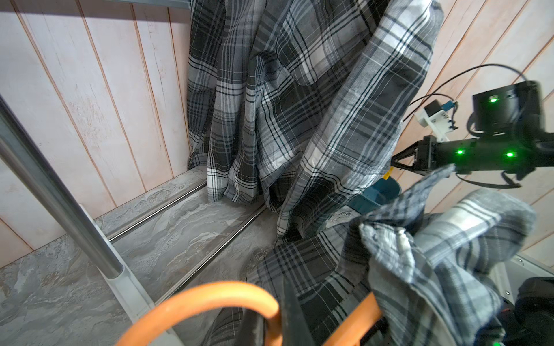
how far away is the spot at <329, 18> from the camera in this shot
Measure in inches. I'd estimate 8.9 inches.
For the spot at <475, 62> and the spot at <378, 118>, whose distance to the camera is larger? The spot at <475, 62> lies farther out.
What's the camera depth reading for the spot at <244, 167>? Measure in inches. 14.2 inches.
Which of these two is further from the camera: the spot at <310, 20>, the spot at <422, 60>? The spot at <310, 20> sits farther back.
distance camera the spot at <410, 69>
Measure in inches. Close to 7.7 inches.
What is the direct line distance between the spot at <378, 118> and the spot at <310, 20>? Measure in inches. Straight line: 5.5 inches.
